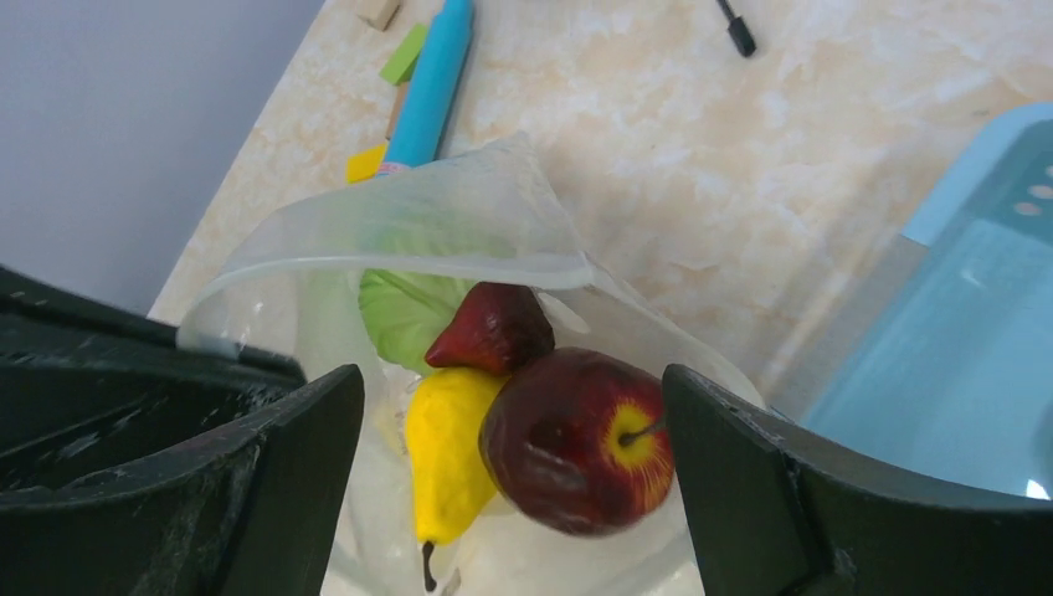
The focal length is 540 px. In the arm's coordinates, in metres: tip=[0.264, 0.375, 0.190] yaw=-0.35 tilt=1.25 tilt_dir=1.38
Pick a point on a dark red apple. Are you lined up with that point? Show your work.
Dark red apple: pixel (575, 450)
Where the gripper would land if it went straight down: (576, 402)
Error right in the image ~ 0.000 m
Error up in the image ~ -0.016 m
Image right, in the arm's axes = (cos(yaw), sin(yaw)) = (cos(-0.35), sin(-0.35)) = (0.939, -0.343)
Image up, in the arm's axes = (-sin(yaw), cos(yaw)) = (0.343, 0.939)
Move = error right * image right + error up * image up = 0.000 * (0.939, -0.343) + (-0.016) * (0.343, 0.939) = (-0.005, -0.015) m
New position = tip + move = (0.264, 0.375) + (-0.005, -0.015) = (0.259, 0.360) m
Distance to move = sqrt((-0.005)**2 + (-0.015)**2) = 0.016 m
Lined up (within 0.02 m)? 0.016 < 0.02, so yes
